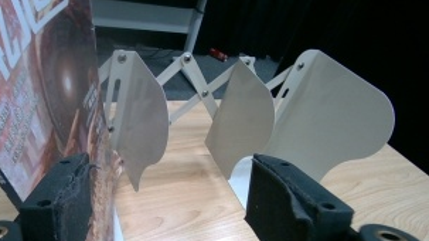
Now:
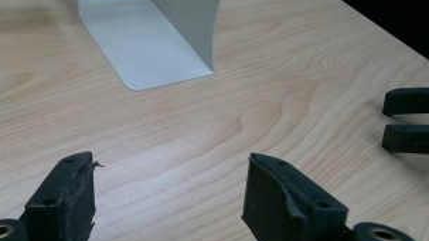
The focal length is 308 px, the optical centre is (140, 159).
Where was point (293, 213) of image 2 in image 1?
on the gripper
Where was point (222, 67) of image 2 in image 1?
hidden
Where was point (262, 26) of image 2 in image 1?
[345, 184]
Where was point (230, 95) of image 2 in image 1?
out of view
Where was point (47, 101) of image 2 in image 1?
[211, 231]
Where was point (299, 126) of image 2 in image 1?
out of view
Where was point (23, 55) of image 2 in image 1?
[193, 198]
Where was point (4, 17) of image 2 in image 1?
[179, 169]
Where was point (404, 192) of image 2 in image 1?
out of view
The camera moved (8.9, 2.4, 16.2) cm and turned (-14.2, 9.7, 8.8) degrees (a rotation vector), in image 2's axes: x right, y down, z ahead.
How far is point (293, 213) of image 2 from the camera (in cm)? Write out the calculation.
Match in image 1: it moves with the camera, so can't triangulate
Estimated depth: about 7.4 cm
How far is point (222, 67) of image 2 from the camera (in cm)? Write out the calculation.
Match in image 1: hidden, so can't triangulate
Estimated depth: about 28.0 cm
